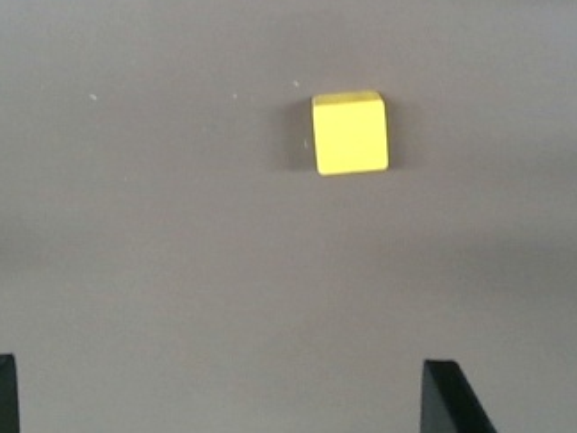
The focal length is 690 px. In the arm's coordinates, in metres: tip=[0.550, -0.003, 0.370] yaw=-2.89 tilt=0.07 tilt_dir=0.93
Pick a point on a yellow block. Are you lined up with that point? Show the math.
Yellow block: pixel (348, 118)
Where the gripper would land: (280, 127)
Gap right in the picture ≈ 0.047 m
Gap up in the picture ≈ 0.016 m
Picture right, in the arm's axes = (cos(yaw), sin(yaw)) = (cos(-2.89), sin(-2.89)) = (-0.969, -0.249)
Picture up, in the arm's axes = (-sin(yaw), cos(yaw)) = (0.249, -0.969)
Move = gap right × picture right + gap up × picture up = 0.047 × (-0.969, -0.249) + 0.016 × (0.249, -0.969) = (-0.042, -0.027) m
New position = tip + move = (0.550, -0.003) + (-0.042, -0.027) = (0.508, -0.030) m
Distance to move = √((-0.042)² + (-0.027)²) = 0.050 m
Lined up (within 0.02 m)? 0.050 ≥ 0.02, so no
